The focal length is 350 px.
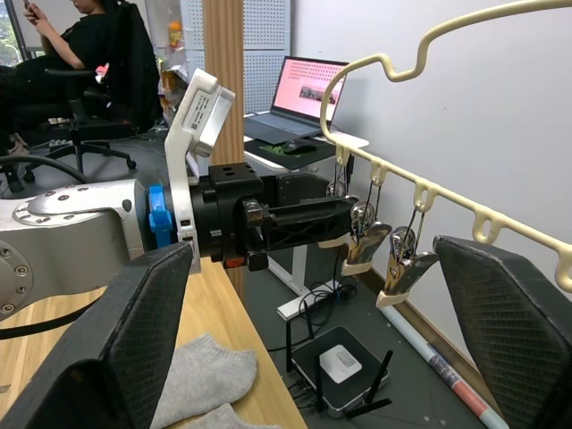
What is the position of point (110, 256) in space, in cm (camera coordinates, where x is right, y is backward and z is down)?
(-9.2, -18.1, 2.3)

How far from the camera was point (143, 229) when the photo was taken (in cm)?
19.0

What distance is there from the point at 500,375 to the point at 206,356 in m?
0.32

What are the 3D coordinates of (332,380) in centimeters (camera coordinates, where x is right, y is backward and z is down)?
(13.2, -97.3, 47.3)

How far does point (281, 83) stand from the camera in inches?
51.85

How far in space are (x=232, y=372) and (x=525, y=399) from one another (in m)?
0.30

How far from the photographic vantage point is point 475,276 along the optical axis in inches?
3.35

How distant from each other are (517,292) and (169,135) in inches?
6.68

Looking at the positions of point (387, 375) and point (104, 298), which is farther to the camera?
point (387, 375)

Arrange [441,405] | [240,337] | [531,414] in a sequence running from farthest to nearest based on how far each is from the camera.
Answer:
[441,405] > [240,337] > [531,414]

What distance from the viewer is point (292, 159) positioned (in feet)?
3.10

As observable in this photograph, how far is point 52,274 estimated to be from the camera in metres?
0.17

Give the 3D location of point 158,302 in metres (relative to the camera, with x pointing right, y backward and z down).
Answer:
(-0.029, -0.078, 0.020)

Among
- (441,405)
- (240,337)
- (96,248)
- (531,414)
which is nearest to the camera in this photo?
(531,414)

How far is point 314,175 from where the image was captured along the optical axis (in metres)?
0.22

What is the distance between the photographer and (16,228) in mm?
161

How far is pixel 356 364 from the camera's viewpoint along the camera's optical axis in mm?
1018

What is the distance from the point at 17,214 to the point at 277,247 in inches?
5.24

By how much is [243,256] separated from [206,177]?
2.06 inches

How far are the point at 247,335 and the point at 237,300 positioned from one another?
0.181 ft

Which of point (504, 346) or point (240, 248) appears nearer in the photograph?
point (504, 346)

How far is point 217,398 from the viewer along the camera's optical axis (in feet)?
1.02

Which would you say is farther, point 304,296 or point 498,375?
point 304,296
